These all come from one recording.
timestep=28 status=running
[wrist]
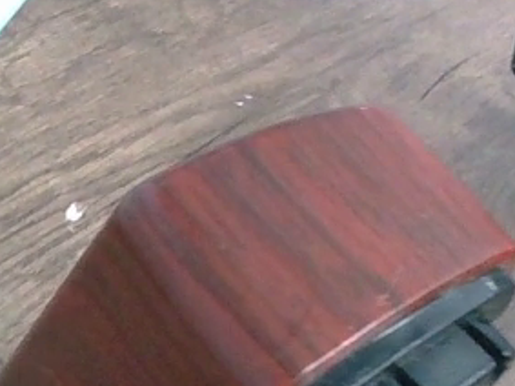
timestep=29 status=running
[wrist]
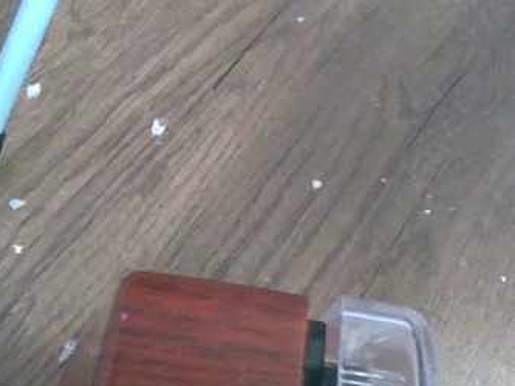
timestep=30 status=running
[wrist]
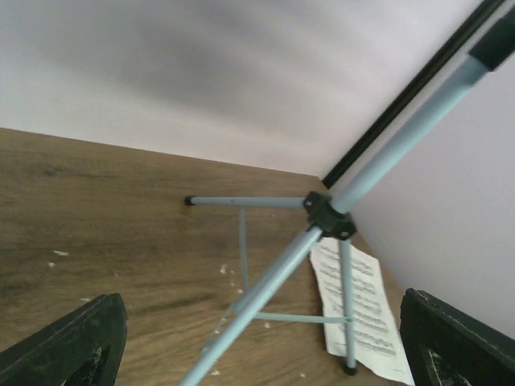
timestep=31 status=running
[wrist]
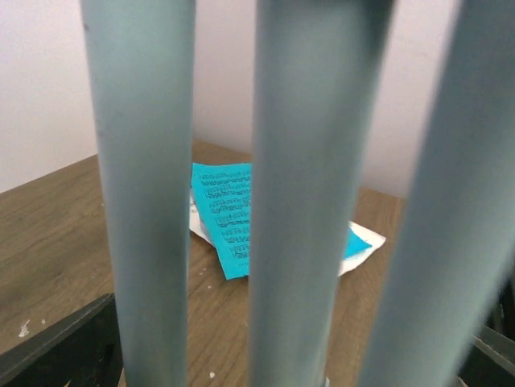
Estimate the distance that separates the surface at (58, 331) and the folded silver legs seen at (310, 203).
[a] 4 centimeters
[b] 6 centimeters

[b]

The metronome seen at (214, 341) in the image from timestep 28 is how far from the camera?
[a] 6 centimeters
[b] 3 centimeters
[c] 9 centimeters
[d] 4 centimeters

[a]

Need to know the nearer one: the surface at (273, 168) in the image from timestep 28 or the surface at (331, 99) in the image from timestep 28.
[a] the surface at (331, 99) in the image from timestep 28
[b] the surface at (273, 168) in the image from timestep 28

[b]

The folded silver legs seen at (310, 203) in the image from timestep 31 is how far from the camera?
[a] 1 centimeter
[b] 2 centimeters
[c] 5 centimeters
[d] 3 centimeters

[c]

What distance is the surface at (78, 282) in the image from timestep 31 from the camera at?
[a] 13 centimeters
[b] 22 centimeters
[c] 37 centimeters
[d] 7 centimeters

[c]

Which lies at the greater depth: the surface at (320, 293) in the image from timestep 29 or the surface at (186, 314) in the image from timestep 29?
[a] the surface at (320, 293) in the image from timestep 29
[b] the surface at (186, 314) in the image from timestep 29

[a]

